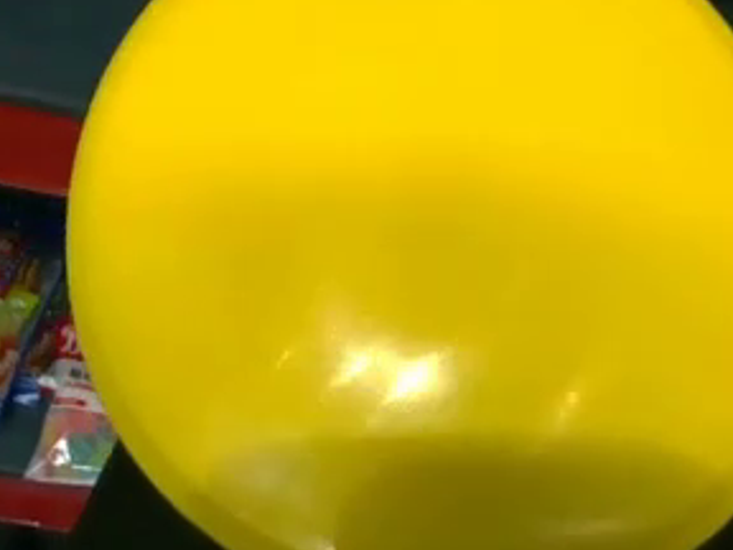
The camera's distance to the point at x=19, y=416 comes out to 73.1 cm.
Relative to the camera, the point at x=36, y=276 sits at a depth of 80.0 cm.
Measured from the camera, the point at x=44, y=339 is 77.0 cm away.
